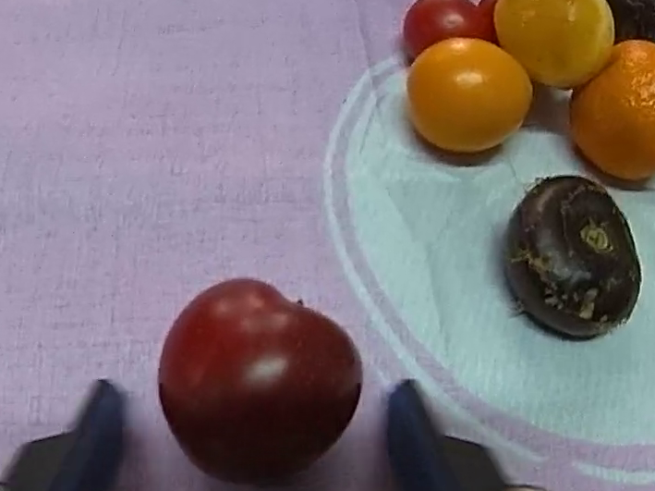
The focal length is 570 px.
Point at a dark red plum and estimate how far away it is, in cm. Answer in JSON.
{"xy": [260, 382], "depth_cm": 9.2}
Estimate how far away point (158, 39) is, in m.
0.189
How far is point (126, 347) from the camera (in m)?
0.129
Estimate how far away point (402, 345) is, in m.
0.130
